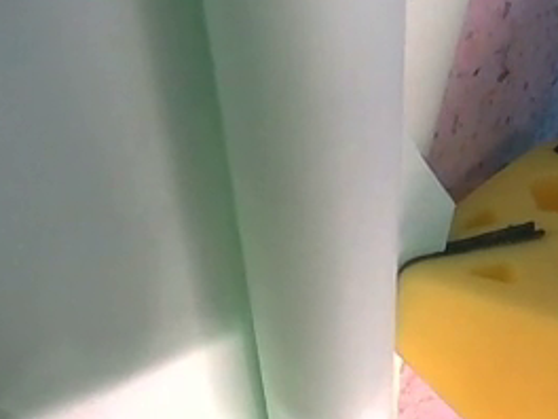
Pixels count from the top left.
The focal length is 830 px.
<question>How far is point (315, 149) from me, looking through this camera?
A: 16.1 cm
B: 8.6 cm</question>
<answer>B</answer>
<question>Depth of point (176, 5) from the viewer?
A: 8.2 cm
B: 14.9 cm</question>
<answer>A</answer>
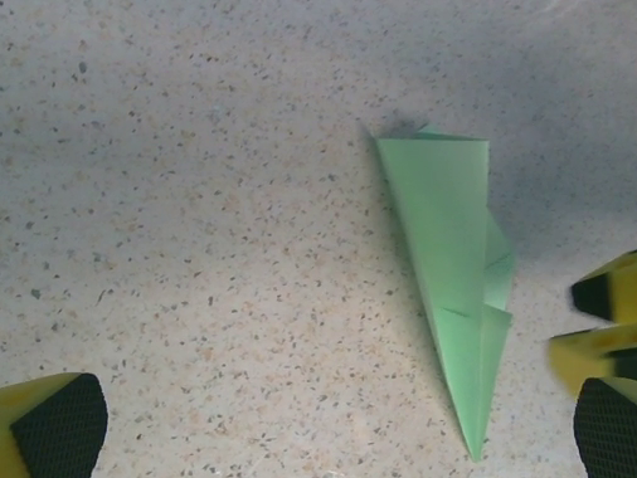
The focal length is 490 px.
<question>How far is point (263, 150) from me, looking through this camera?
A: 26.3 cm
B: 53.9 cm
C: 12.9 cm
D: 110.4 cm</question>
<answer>A</answer>
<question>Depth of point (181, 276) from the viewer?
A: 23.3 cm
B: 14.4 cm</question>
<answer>A</answer>
